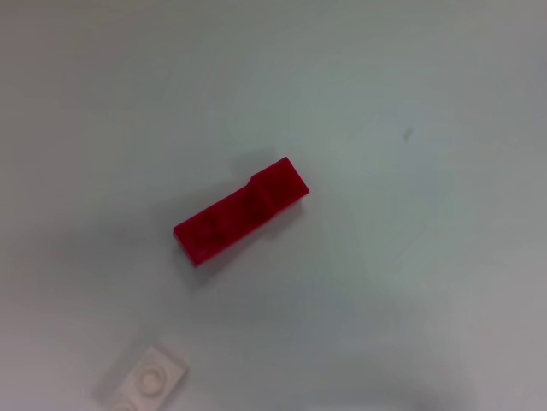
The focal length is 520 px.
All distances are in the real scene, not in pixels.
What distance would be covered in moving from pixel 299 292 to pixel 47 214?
99 millimetres

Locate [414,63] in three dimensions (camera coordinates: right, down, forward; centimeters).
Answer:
(5.5, -5.5, 19.9)

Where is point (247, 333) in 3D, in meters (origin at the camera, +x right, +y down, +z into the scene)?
(-0.008, 0.046, 0.192)

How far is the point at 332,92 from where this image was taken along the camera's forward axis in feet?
0.651

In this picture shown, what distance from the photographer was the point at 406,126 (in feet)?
0.646

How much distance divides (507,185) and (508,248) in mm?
23

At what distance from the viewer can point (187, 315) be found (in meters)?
0.194

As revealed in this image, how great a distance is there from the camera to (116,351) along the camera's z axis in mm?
193

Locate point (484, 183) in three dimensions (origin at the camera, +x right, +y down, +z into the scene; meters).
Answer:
(0.080, -0.009, 0.194)

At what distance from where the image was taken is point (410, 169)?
0.642ft

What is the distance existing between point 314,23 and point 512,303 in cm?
12.7

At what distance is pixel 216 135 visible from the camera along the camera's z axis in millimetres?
198

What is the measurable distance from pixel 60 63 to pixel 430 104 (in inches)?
5.60

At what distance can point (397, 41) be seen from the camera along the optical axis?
7.85 inches

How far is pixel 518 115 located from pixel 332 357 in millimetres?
113

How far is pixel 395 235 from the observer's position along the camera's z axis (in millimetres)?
194

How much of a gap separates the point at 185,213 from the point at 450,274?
0.331 ft

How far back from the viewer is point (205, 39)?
201 millimetres
